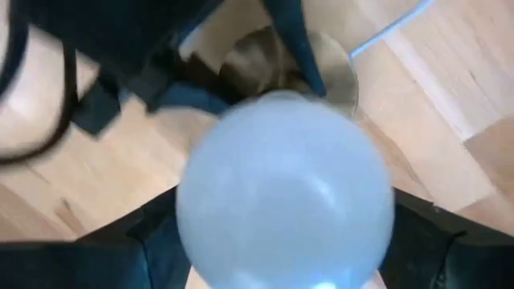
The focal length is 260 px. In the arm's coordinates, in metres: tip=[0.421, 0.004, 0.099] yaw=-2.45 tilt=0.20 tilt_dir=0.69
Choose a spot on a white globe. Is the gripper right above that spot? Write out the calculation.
White globe: pixel (286, 197)
Spot straight below the gripper: (281, 189)
Offset right in the picture ≈ 0.005 m
Offset up in the picture ≈ 0.022 m, after correcting for the viewing angle (in raw pixels, the point is below the landing spot)
Picture right, in the arm's axes = (cos(yaw), sin(yaw)) = (cos(-2.45), sin(-2.45)) = (-0.770, -0.638)
Picture up, in the arm's axes = (-sin(yaw), cos(yaw)) = (0.638, -0.770)
Move = offset right × picture right + offset up × picture up = 0.005 × (-0.770, -0.638) + 0.022 × (0.638, -0.770) = (0.010, -0.020) m
New position = tip + move = (0.421, 0.004) + (0.010, -0.020) = (0.431, -0.016) m
Length of the move = √(0.010² + (-0.020)²) = 0.022 m
Lined up (within 0.02 m)? 0.022 ≥ 0.02, so no
